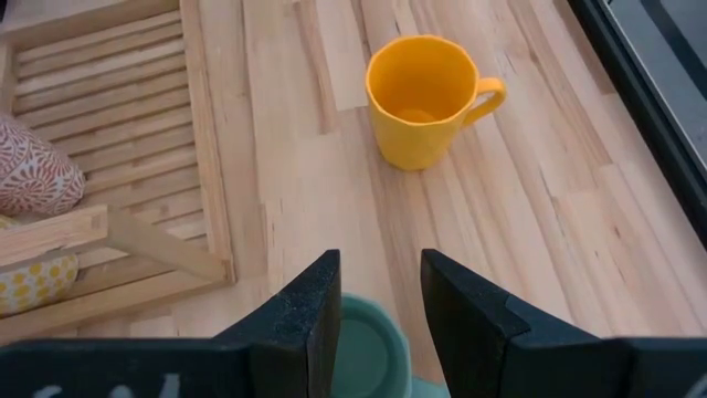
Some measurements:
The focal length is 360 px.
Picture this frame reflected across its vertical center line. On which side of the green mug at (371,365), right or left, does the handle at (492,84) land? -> left
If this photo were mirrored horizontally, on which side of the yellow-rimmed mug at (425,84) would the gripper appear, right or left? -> right
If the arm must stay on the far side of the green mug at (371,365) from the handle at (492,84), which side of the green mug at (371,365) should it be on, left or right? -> left
